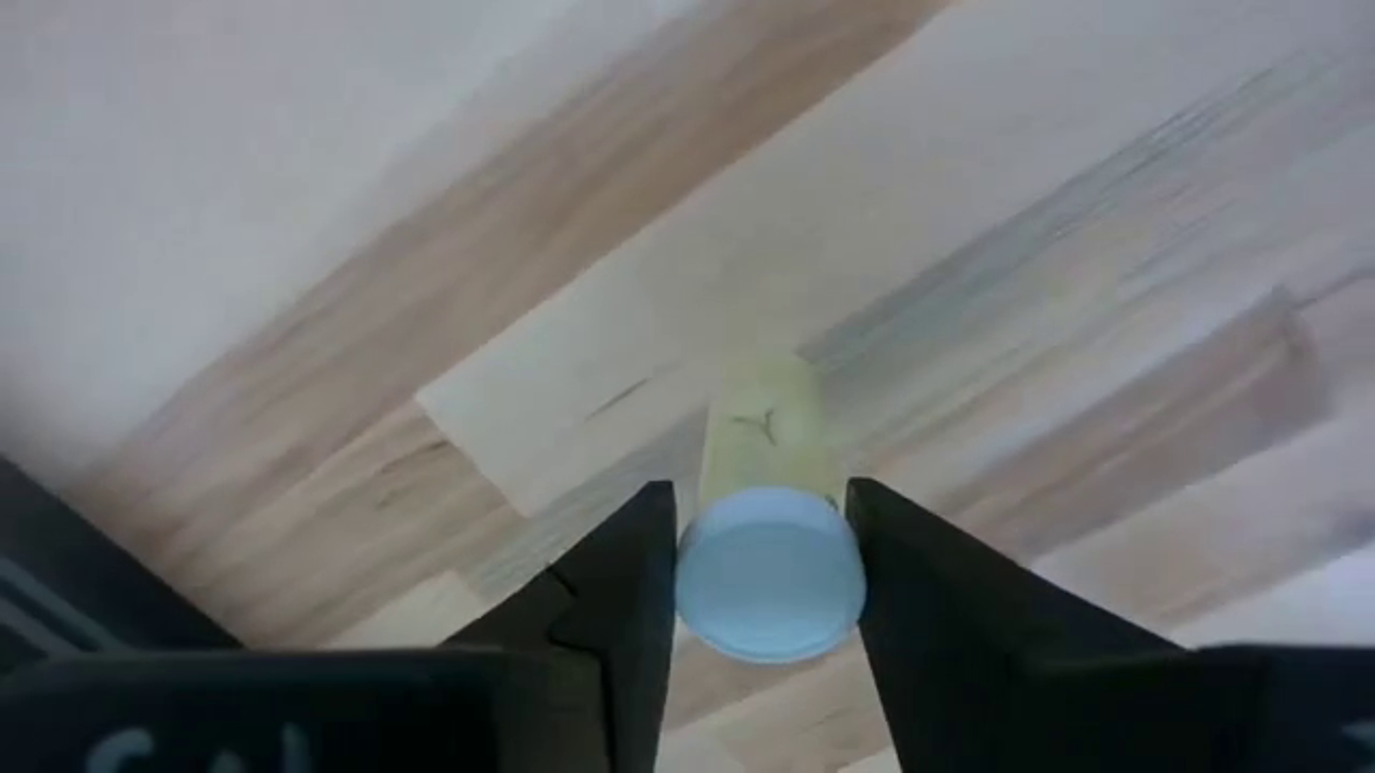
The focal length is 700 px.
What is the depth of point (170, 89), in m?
0.147
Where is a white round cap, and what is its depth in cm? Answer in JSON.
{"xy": [770, 567], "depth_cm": 8.8}
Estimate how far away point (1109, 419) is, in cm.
16.9
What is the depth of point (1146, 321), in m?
0.158
